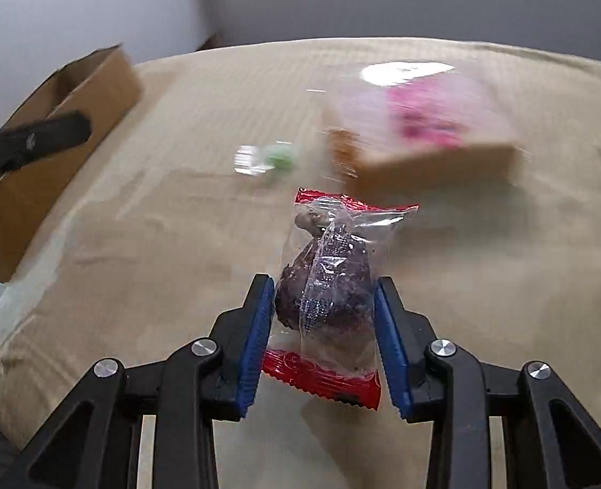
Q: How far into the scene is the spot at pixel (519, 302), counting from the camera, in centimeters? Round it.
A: 12 cm from the camera.
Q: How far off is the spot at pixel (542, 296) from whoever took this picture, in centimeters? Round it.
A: Roughly 12 cm from the viewpoint.
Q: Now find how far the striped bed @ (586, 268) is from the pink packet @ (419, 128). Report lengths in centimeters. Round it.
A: Straight line: 12 cm.
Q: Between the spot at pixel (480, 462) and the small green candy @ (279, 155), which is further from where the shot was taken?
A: The small green candy @ (279, 155) is further away.
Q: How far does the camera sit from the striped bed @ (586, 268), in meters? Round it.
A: Looks like 0.12 m.
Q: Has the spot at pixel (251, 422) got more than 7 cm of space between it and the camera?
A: Yes.
